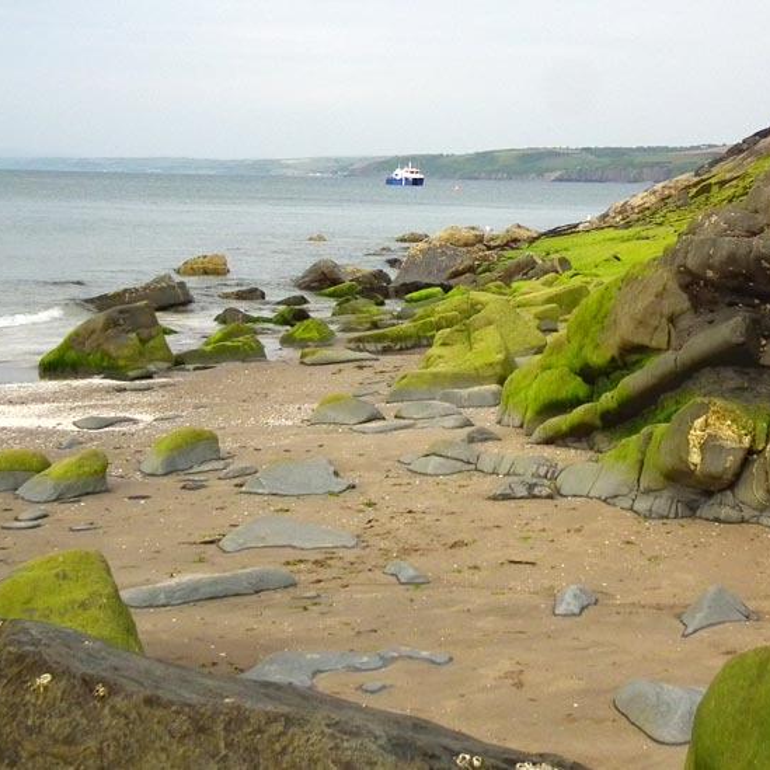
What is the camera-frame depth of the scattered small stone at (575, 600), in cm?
954.7
